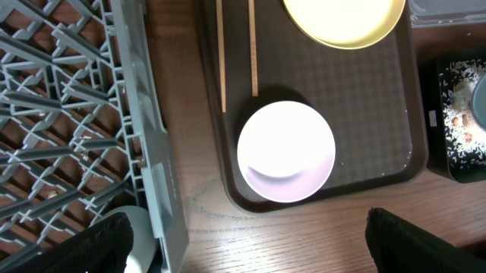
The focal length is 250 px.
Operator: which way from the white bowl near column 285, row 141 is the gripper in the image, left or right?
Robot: left
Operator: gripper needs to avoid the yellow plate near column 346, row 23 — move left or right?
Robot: left
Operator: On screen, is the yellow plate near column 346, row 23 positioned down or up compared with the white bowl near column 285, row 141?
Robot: up
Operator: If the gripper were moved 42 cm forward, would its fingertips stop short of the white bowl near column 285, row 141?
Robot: nope
